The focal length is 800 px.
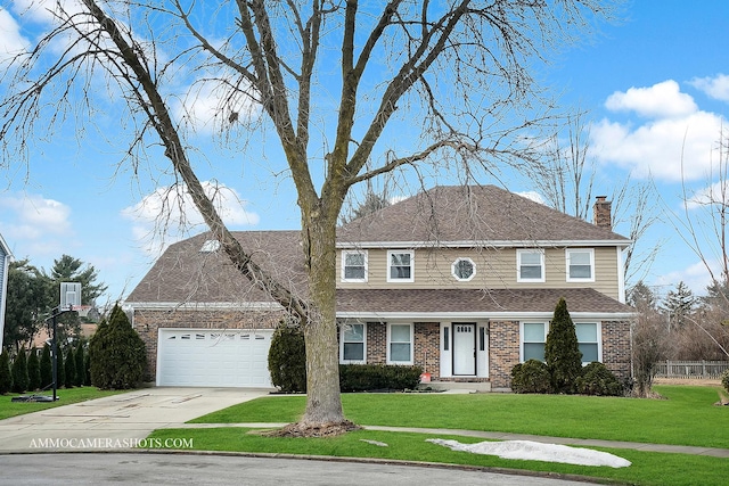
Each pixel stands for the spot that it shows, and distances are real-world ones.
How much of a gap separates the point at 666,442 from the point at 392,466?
18.0ft

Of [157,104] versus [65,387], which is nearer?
[157,104]

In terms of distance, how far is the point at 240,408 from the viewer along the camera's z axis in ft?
64.9

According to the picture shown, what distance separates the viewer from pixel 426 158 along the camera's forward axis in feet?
47.5

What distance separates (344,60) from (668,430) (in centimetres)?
977

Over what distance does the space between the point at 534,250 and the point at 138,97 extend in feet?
53.2

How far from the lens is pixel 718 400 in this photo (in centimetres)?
2419

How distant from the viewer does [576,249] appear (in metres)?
27.1

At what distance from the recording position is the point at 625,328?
81.9 feet

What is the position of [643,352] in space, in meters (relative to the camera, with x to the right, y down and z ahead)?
(8.44, 3.31, 24.19)

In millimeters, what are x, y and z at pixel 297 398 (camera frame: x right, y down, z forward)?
(-1803, 4221, 21594)

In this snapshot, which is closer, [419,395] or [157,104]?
[157,104]

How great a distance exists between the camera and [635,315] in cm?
2442

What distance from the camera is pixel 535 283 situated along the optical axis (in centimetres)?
2733

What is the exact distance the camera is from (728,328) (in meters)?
16.6

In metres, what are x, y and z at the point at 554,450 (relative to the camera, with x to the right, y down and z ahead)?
(3.05, 3.33, 12.83)

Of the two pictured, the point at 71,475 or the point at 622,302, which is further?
the point at 622,302

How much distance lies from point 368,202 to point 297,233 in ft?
58.5

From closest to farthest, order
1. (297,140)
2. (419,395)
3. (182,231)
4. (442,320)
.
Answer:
(182,231)
(297,140)
(419,395)
(442,320)

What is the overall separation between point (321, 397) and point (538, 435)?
14.0 ft

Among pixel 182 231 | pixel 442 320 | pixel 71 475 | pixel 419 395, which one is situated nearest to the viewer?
pixel 71 475

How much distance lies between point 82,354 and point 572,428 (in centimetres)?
2108

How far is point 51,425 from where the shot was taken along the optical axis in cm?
1753
